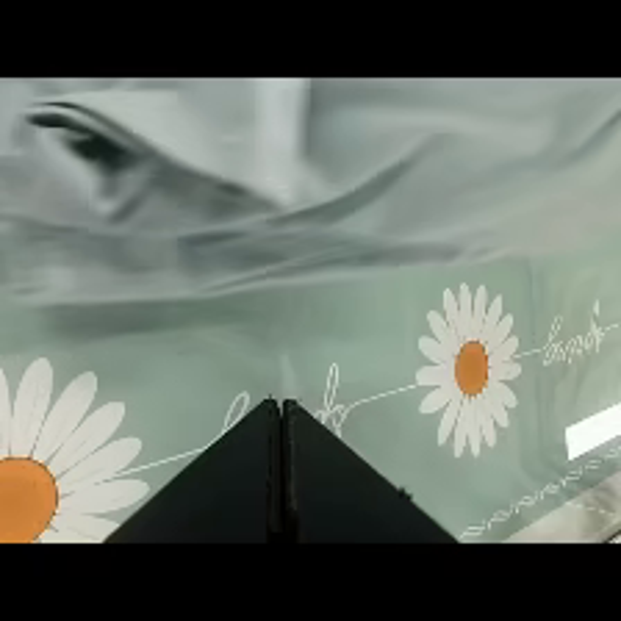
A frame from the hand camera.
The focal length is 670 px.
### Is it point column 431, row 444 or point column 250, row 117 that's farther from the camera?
Point column 431, row 444.

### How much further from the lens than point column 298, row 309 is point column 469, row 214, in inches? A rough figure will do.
4 inches.

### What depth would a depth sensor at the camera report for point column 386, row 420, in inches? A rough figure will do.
16 inches.

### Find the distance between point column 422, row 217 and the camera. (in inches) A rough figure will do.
17 inches.

